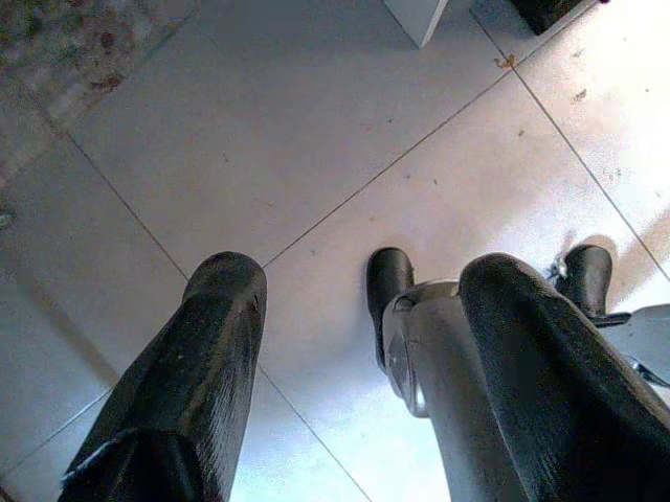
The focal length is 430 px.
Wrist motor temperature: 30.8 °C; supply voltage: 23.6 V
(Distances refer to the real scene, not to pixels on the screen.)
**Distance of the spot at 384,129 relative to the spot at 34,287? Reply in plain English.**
Measured in 3D, the distance from the spot at 34,287 to the spot at 384,129 is 609 mm.

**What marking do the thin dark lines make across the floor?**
A grid of tile joints

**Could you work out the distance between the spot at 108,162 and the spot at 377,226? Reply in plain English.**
From the spot at 108,162 to the spot at 377,226 it is 430 mm.

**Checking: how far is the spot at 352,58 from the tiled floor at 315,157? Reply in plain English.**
Straight-line distance, the spot at 352,58 to the tiled floor at 315,157: 155 mm.

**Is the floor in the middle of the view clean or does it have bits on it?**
It has a few small bits of debris scattered on it.

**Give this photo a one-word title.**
Floor

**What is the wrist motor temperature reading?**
30.8 °C

